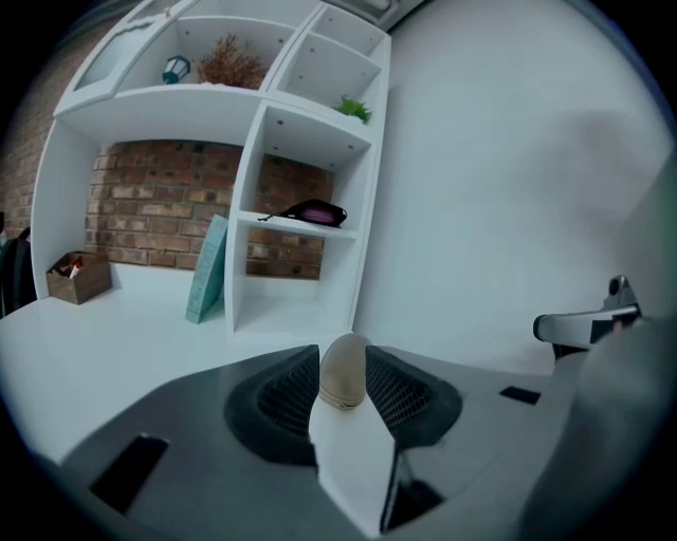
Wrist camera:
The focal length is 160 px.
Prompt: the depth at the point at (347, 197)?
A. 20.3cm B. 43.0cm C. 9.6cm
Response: B

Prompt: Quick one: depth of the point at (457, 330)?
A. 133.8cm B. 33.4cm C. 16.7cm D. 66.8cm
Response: B

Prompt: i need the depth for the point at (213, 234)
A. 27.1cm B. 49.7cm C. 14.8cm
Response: A

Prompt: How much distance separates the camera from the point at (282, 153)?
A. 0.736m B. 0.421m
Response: B

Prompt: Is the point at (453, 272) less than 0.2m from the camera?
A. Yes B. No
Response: B

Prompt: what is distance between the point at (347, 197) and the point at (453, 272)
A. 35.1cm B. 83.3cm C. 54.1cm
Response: A

